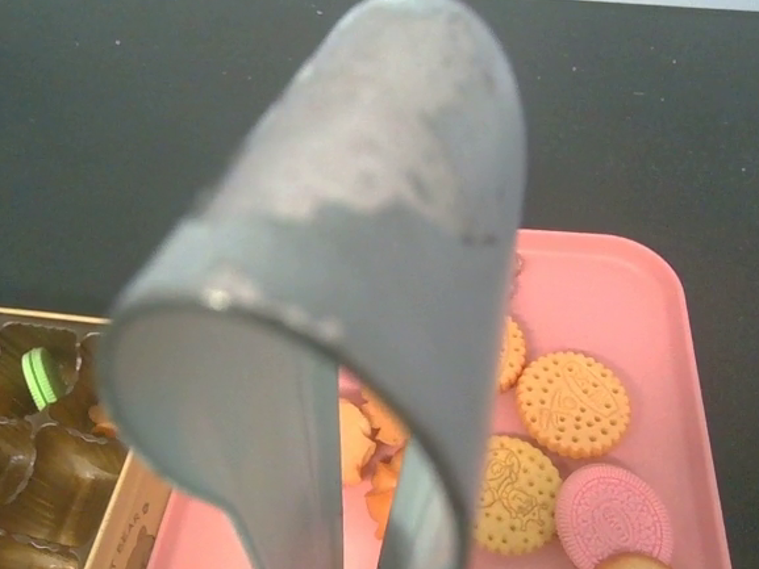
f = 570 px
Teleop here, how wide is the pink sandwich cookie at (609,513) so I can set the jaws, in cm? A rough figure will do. 4 cm
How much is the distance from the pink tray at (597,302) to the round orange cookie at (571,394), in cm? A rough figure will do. 6 cm
